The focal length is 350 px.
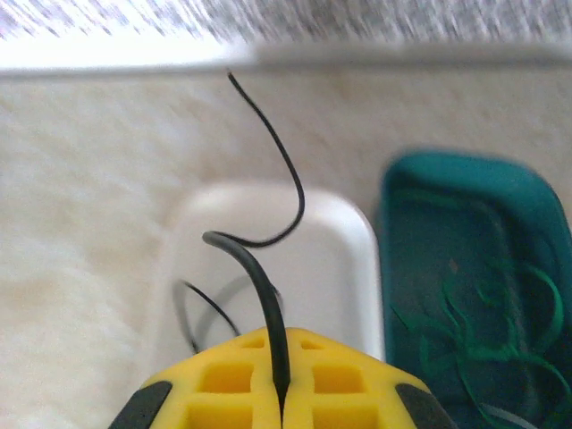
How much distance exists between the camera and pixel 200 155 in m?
0.388

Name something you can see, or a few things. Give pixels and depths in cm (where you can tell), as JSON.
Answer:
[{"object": "white tray", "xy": [349, 268], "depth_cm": 32.5}, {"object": "black wire", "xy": [268, 295]}]

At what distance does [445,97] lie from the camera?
45.2cm

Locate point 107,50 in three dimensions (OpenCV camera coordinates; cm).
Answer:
(-20.9, -20.2, 42.1)

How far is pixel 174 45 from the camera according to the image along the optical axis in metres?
0.425

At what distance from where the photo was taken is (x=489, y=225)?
0.365 m

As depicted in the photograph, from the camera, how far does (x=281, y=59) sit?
0.457 m

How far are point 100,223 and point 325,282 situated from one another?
0.742 ft

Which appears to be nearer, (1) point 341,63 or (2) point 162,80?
(2) point 162,80

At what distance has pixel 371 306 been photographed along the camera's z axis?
0.271m

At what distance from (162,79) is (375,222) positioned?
0.312 meters

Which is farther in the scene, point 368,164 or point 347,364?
point 368,164

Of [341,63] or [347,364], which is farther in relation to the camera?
[341,63]

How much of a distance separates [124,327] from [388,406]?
0.969ft

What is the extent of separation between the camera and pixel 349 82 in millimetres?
453

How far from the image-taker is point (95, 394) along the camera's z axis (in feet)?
0.912

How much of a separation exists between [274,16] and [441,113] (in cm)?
23.5

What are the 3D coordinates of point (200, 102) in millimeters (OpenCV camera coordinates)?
(-96, -139, 422)
